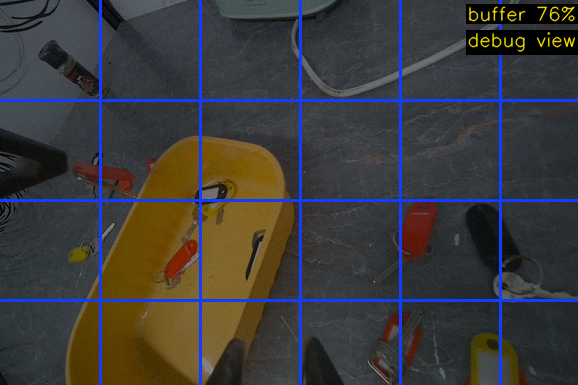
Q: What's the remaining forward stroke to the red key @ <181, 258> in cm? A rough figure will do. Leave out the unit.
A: 16
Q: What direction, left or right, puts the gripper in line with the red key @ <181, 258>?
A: left
